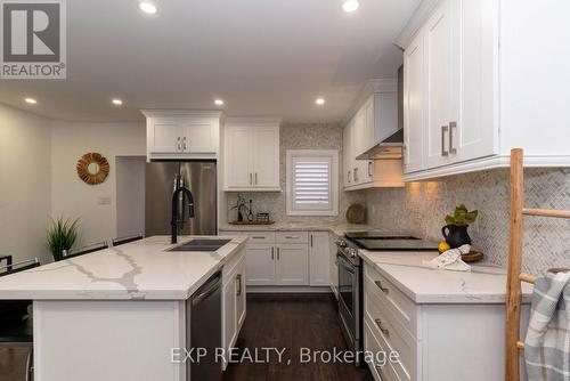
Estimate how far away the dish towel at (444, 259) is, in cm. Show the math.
Opposite edges: (423, 265), (469, 265)
Real size: about 23.3 cm
Size in the image = 469 - 423 = 46 px
Focal length: about 310 px
Depth = focal length * real size / size in the image = 310 * 23.3 / 46 = 157.0 cm
